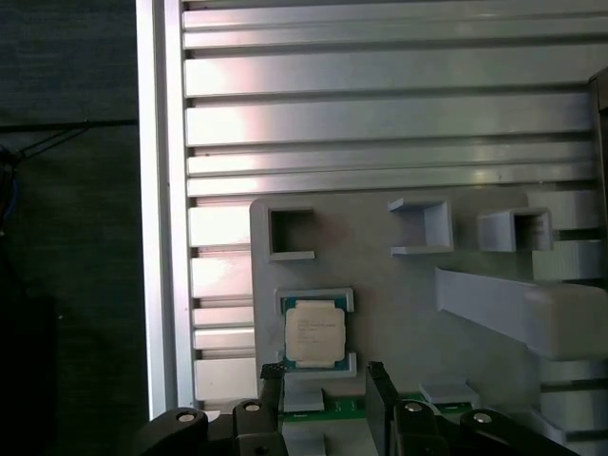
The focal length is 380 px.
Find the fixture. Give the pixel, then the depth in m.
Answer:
(379,284), 0.290 m

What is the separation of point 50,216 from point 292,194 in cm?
114.6

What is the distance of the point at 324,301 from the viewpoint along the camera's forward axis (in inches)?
10.86

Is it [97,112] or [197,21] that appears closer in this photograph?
[197,21]

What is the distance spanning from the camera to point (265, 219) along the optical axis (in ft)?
0.831

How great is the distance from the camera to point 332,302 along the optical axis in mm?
276

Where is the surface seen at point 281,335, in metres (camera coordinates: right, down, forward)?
(-0.016, 0.079, 0.287)

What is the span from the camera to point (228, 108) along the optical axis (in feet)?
0.987

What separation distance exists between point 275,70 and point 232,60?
36 mm

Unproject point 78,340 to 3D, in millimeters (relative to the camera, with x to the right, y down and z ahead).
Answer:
(-675, 328, 1127)

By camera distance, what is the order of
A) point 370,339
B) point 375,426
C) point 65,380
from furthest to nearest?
point 65,380
point 370,339
point 375,426

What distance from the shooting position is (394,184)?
0.980 ft

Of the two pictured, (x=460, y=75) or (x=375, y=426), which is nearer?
(x=375, y=426)

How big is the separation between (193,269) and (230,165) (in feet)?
0.286

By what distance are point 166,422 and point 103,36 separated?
140.3cm

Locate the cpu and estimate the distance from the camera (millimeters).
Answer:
(314, 332), 273 millimeters

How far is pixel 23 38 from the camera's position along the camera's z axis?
118.3 centimetres

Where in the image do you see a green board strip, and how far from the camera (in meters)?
[347,409], 0.269 meters

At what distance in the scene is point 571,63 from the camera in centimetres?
30.2

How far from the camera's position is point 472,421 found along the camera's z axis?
0.114 metres
